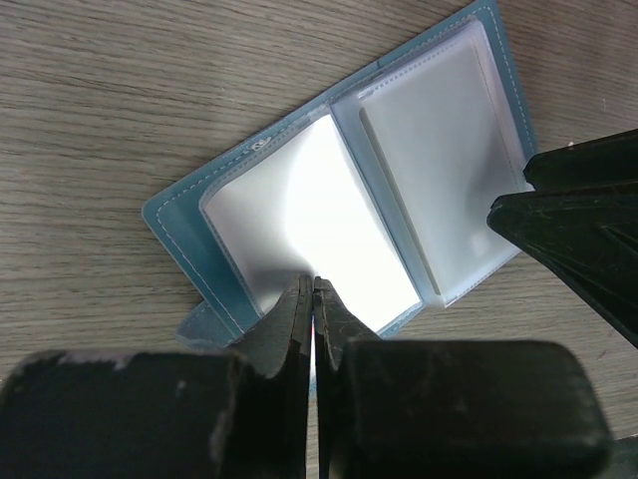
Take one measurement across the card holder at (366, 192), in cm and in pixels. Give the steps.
Actual size ≈ 9.8 cm
Edges: (301, 109), (420, 310)
Size in pixels = √((420 - 301)² + (310 - 109)²) = 234 px
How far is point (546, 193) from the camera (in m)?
0.133
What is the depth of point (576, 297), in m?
0.224
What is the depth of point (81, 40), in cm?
11.4
